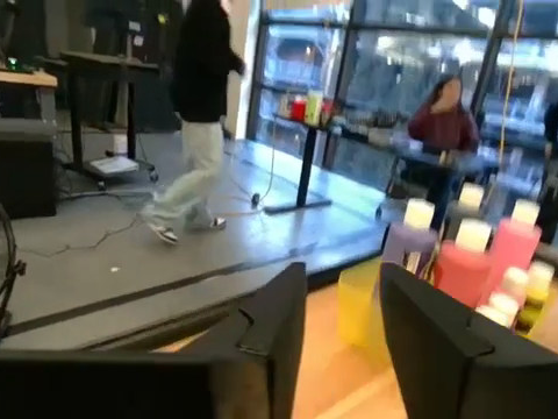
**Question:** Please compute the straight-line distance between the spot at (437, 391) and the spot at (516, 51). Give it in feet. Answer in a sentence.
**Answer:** The actual distance between the spot at (437, 391) and the spot at (516, 51) is close to 12 ft.

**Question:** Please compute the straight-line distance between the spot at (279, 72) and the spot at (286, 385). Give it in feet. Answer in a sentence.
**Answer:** The actual distance between the spot at (279, 72) and the spot at (286, 385) is close to 17 ft.

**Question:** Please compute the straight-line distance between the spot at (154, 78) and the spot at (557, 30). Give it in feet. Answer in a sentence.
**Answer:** The actual distance between the spot at (154, 78) and the spot at (557, 30) is close to 11 ft.

